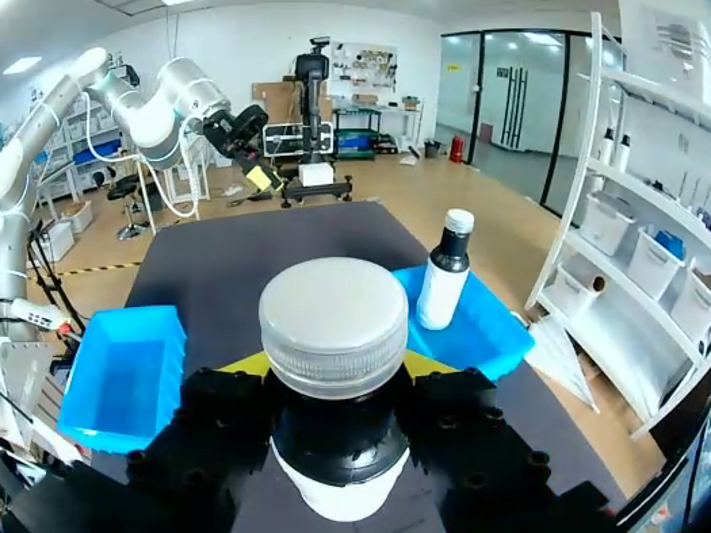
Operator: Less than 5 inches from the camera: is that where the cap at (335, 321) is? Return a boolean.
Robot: True
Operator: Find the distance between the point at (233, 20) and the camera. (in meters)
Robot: 2.660 meters
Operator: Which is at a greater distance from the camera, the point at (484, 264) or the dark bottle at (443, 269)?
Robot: The point at (484, 264)
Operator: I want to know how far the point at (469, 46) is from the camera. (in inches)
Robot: 129.1 inches
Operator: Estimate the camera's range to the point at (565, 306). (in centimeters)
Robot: 127.3 centimeters
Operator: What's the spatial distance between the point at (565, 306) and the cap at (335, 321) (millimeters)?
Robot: 1690 millimeters
